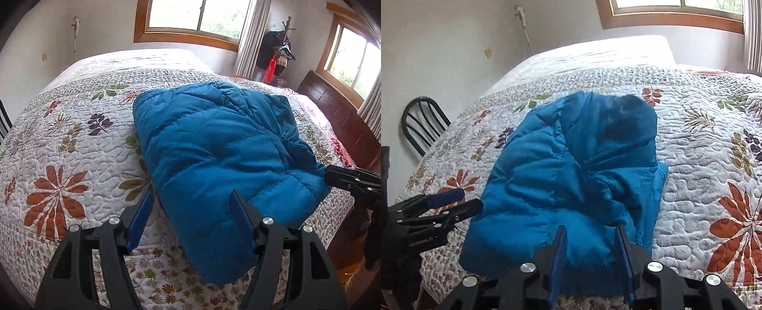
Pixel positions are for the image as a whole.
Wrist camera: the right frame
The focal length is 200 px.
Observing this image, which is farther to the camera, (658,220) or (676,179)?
(676,179)

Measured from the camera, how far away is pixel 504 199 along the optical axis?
20.3 centimetres

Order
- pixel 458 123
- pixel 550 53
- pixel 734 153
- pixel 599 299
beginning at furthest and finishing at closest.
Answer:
pixel 550 53 > pixel 458 123 > pixel 734 153 > pixel 599 299

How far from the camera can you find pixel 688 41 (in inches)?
56.44

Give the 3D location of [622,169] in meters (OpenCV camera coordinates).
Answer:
(0.051, 0.014, 0.191)

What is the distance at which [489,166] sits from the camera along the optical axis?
1.426ft

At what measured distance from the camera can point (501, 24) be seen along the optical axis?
171.1 centimetres

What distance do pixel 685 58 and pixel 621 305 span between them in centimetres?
211.7

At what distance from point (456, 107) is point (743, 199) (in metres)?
1.784

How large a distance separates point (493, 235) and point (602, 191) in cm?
11.8

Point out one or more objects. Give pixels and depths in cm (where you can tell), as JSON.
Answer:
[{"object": "black chair", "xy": [421, 122]}, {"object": "jacket", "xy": [572, 170], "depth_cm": 20.2}]

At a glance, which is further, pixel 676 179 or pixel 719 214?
pixel 676 179

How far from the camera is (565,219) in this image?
0.173 metres

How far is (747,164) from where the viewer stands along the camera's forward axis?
24.7cm

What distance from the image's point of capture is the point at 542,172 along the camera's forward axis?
0.212 metres

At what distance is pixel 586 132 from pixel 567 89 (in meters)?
0.426

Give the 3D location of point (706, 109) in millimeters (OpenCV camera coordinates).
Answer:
(293, -111, 350)

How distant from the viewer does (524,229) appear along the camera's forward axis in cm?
17.2
